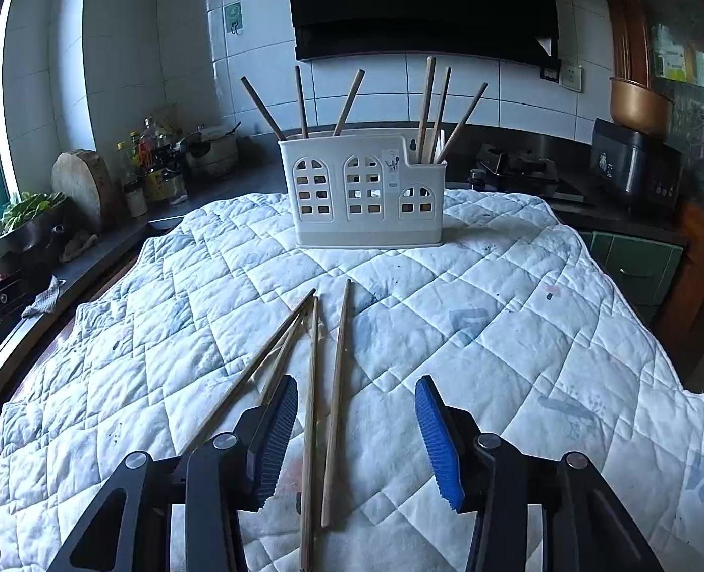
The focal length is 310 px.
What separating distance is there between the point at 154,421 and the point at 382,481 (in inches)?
7.00

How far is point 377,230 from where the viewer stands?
0.377 metres

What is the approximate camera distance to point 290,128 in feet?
3.438

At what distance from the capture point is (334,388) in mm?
212

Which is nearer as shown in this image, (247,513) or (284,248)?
(247,513)

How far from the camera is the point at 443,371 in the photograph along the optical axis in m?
0.221

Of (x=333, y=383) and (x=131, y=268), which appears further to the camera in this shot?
(x=131, y=268)

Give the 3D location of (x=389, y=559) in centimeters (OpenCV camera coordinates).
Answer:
(1.9, 14.0, 11.3)

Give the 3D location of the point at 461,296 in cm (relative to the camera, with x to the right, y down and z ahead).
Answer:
(10.8, 0.9, 29.5)

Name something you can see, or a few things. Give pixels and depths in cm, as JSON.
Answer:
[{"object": "white quilted cloth", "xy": [532, 341], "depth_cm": 23.4}, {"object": "white plastic holder", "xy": [365, 194], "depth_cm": 35.2}]

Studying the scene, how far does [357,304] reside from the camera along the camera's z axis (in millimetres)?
298

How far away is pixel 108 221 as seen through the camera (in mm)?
713

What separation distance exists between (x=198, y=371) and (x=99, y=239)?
77.7 cm

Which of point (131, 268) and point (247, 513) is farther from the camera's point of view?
point (131, 268)

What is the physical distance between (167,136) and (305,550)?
42.37 inches

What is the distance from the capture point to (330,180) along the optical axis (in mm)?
347

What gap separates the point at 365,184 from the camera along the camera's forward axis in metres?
0.345

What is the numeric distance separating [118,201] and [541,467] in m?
1.072
